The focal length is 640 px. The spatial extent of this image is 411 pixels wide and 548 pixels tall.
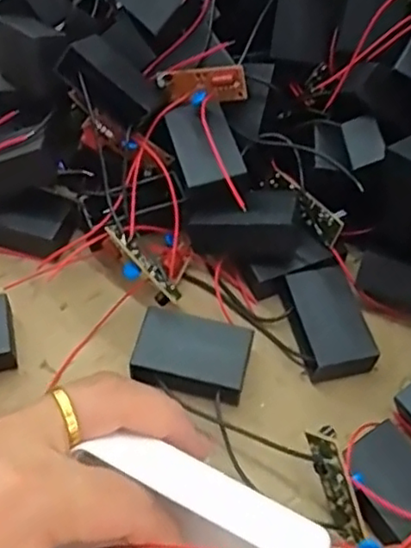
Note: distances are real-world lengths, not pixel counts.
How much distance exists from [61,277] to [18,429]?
0.363 ft

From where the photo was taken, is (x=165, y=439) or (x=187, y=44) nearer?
(x=165, y=439)

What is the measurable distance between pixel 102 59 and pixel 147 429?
0.547ft

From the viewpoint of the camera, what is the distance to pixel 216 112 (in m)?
0.302

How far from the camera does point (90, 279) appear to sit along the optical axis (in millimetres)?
307

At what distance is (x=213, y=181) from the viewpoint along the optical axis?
0.289 m

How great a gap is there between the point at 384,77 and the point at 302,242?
85mm

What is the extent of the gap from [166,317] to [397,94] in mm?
143

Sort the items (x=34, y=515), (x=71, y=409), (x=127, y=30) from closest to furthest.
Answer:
(x=34, y=515) < (x=71, y=409) < (x=127, y=30)

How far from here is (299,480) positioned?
0.867ft

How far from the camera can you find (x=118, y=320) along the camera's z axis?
0.294m

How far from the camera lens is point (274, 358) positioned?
290 mm

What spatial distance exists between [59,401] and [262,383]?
102mm

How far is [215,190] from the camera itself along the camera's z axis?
11.81 inches

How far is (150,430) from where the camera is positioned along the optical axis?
0.225m

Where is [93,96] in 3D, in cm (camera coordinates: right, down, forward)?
(-5.3, -8.4, 29.7)

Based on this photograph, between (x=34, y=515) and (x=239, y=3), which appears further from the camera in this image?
(x=239, y=3)

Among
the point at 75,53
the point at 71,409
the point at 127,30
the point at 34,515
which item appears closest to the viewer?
the point at 34,515

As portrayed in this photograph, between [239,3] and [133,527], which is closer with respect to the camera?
[133,527]

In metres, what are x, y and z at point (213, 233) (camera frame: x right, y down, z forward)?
(0.004, -0.019, 0.290)

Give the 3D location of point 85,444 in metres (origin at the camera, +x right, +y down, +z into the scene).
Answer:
(-0.038, 0.053, 0.212)

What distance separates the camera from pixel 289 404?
0.917ft

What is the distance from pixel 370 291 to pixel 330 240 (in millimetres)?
30
